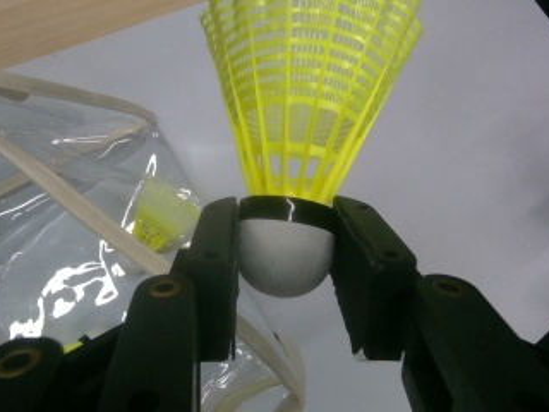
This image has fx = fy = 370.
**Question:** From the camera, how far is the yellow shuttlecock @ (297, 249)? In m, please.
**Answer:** The yellow shuttlecock @ (297, 249) sits about 0.093 meters away.

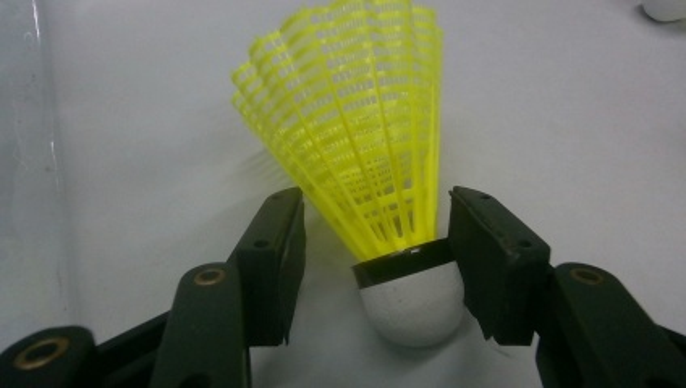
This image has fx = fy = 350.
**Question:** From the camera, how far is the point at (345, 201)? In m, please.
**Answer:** The point at (345, 201) sits about 0.081 meters away.

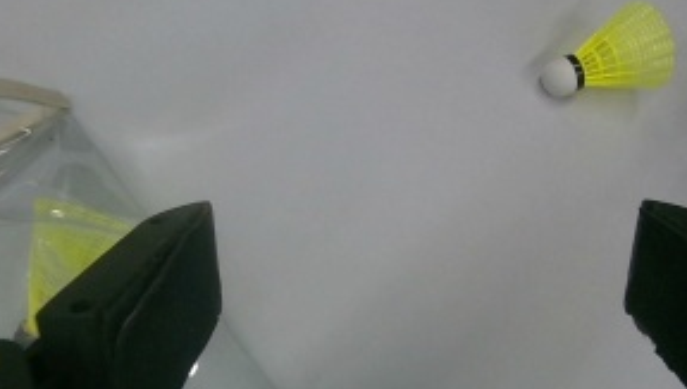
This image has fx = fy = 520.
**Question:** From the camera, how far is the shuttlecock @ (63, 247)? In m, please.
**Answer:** The shuttlecock @ (63, 247) sits about 0.274 meters away.

